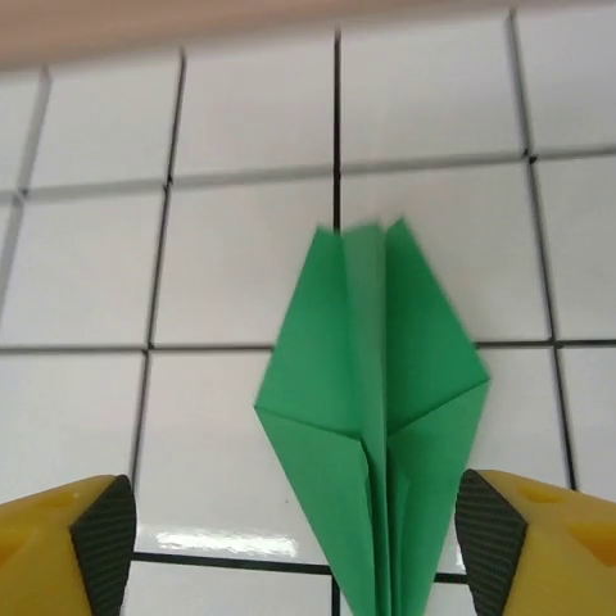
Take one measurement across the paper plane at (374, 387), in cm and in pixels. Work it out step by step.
Real size ≈ 15.0 cm
Edge pixels: (325, 556), (416, 243)
Size in pixels = √((416 − 325)² + (556 − 243)²) = 326 px
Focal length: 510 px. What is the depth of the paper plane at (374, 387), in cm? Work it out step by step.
Depth = focal length × real size ÷ size in pixels = 510 × 15.0 ÷ 326 = 23.5 cm
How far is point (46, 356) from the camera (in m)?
0.280
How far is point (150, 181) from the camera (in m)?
0.303
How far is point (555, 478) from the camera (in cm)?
21.5
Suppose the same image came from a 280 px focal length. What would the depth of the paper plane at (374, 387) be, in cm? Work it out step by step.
Depth = focal length × real size ÷ size in pixels = 280 × 15.0 ÷ 326 = 12.9 cm
